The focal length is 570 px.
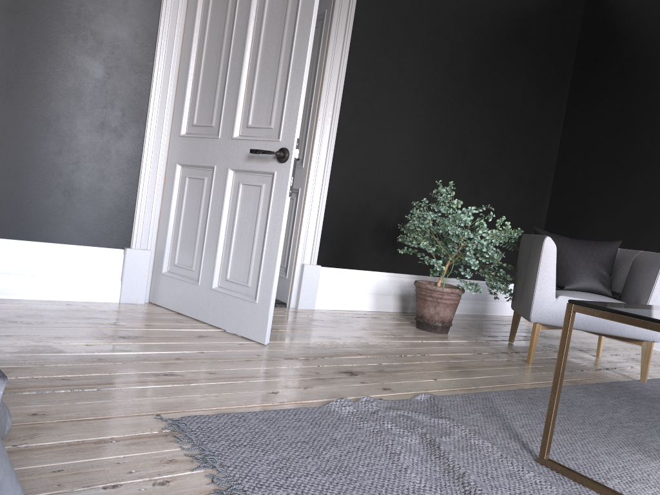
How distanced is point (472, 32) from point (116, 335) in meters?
3.91

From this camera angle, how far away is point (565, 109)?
5.86m

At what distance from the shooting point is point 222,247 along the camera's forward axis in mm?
3235

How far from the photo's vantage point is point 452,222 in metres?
3.98

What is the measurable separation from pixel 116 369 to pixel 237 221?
1183 mm

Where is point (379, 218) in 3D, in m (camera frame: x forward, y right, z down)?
(4.65, 0.41, -0.33)

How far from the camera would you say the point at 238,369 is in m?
2.48

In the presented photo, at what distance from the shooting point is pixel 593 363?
390 centimetres

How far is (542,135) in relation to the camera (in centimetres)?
570

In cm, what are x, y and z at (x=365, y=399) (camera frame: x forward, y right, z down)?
(224, 14, 55)

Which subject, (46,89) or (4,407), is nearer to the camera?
(4,407)

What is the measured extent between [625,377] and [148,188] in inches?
126

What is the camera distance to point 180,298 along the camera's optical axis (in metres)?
3.43

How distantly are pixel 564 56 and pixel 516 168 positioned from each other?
50.5 inches

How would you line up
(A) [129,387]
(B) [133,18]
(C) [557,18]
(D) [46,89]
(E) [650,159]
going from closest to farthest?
1. (A) [129,387]
2. (D) [46,89]
3. (B) [133,18]
4. (E) [650,159]
5. (C) [557,18]

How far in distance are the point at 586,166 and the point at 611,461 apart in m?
4.23

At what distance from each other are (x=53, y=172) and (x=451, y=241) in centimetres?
272

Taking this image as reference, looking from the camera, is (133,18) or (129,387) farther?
(133,18)

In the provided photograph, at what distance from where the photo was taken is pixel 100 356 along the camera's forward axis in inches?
93.4

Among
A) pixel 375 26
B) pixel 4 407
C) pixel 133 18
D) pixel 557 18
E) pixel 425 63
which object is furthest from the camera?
pixel 557 18

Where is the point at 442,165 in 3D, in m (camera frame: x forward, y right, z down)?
(4.97, 0.98, -0.81)

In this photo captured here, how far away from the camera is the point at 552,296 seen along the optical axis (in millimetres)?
3506

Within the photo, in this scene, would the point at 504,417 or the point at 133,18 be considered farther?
the point at 133,18
